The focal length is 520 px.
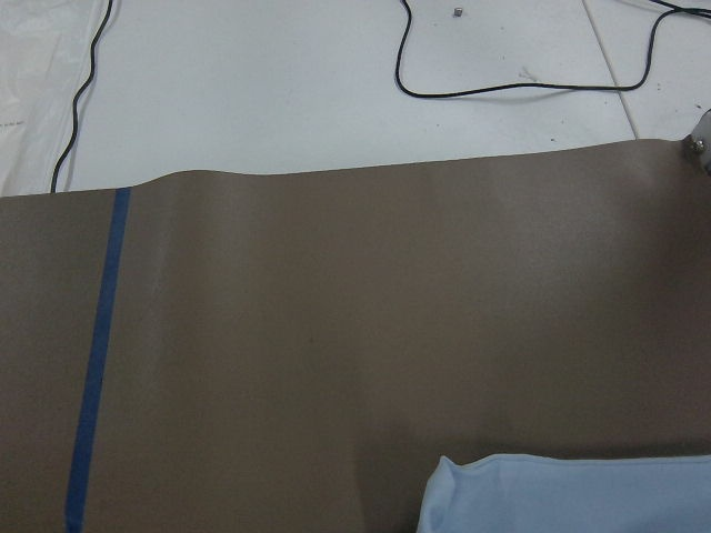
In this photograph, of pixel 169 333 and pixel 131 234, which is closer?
pixel 169 333

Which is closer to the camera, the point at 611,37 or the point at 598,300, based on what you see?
the point at 598,300

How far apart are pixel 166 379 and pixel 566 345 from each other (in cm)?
22.0

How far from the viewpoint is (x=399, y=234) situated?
318mm

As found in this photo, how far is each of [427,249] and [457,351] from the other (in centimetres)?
6.5

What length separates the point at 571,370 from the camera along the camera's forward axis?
0.905ft

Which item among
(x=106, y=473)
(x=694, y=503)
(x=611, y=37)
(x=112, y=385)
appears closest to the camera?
(x=694, y=503)

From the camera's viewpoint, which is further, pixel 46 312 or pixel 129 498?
pixel 46 312

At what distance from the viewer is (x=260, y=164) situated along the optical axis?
480mm

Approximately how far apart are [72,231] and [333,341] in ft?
0.608

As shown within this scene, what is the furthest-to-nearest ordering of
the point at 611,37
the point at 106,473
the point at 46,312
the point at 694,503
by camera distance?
the point at 611,37
the point at 46,312
the point at 106,473
the point at 694,503

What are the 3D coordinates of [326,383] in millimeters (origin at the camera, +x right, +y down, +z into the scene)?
(-16, 62, 280)

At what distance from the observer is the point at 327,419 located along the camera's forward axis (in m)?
0.272

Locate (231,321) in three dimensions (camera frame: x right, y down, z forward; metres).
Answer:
(-0.072, 0.030, 0.298)

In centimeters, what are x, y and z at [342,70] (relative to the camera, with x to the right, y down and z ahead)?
(-1.4, -20.3, 52.7)

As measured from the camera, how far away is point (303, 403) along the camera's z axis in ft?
0.904

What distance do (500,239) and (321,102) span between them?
0.273 m

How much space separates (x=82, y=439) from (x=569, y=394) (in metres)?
0.258

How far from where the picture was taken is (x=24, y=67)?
548 millimetres

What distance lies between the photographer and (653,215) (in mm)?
314

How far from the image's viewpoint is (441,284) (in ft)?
0.991

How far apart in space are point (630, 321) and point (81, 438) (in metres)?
0.304

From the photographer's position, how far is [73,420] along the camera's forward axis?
0.278 meters
